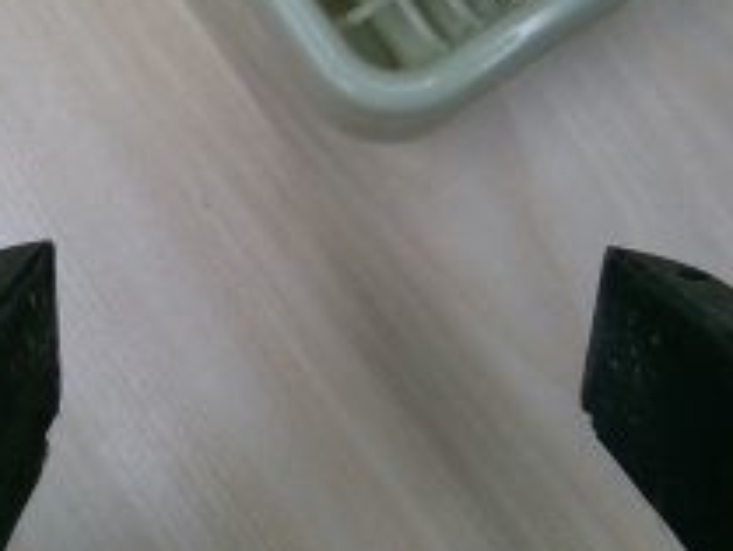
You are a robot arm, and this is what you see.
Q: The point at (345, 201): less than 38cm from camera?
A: Yes
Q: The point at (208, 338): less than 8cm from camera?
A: No
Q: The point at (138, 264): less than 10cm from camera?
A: No
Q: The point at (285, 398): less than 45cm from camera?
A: Yes
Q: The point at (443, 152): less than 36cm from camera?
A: Yes
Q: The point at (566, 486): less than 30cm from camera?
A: Yes
